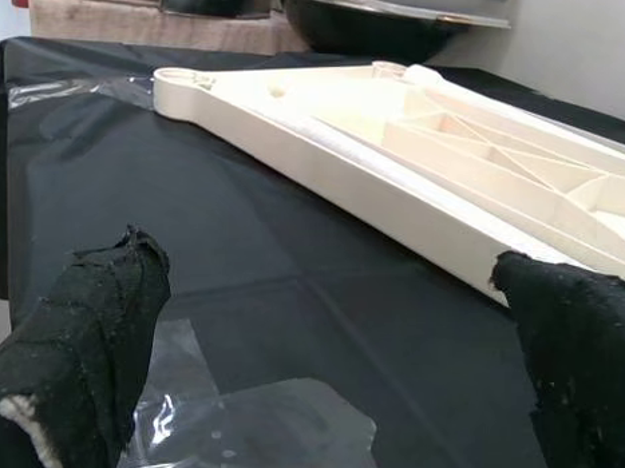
Find the depth of the spot at pixel 178,244.
310 mm

Next, the distance between the spot at pixel 75,447 and the spot at pixel 565,409.
68 mm

Depth ordering question: the spot at pixel 565,409 in front of the spot at pixel 482,3 relative to the camera? Answer yes or no.
yes

Figure out the depth difference between the spot at pixel 431,320 and the closer spot at pixel 155,260
192 mm

In terms of distance from the camera, does the spot at pixel 534,88 exceed the spot at pixel 75,447? Answer yes or no.
yes

For the log: distance between the spot at pixel 482,3 and the spot at pixel 155,260?
931 mm

